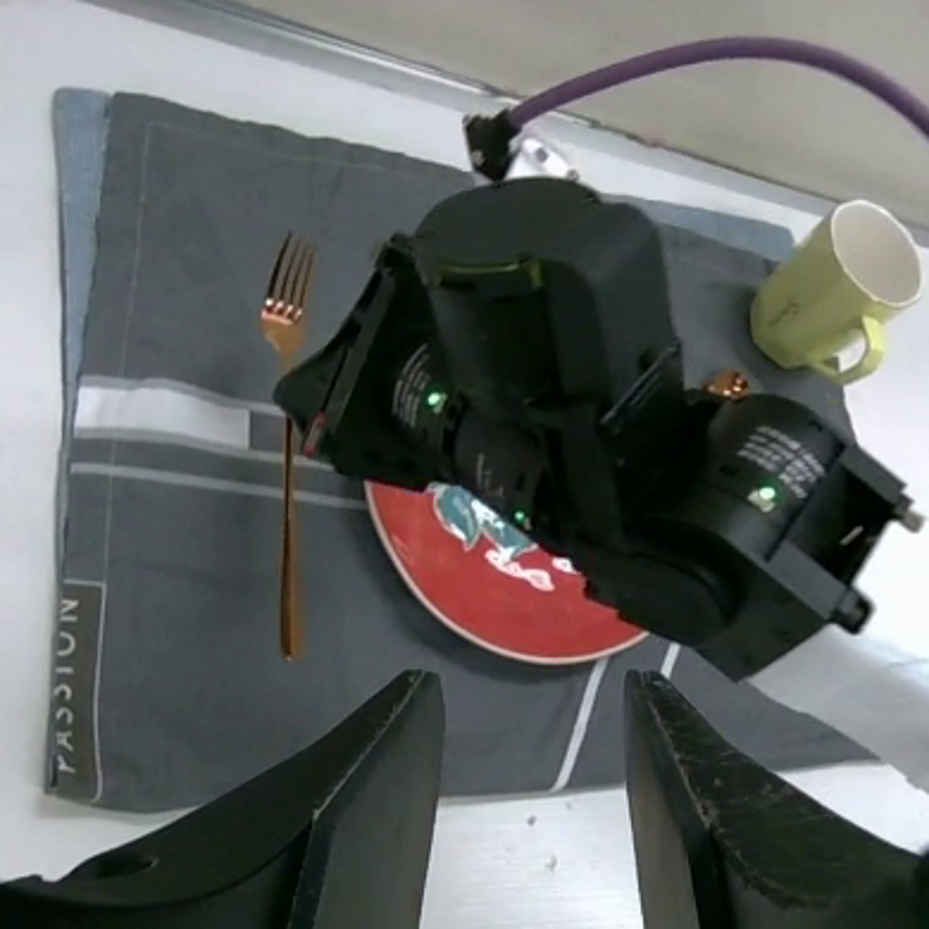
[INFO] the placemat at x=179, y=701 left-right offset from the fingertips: Left by 18.4 centimetres.
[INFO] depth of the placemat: 46.0 centimetres.
